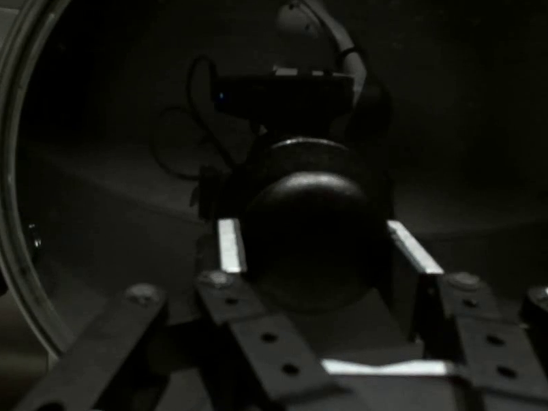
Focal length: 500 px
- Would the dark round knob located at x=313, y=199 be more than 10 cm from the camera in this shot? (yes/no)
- Yes
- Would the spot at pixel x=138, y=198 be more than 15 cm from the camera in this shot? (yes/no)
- Yes
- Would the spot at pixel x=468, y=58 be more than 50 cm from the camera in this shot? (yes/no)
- No
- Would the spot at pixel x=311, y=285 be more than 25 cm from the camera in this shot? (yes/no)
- No
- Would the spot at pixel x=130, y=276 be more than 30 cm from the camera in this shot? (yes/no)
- No
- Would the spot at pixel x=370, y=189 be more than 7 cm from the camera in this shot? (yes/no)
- Yes
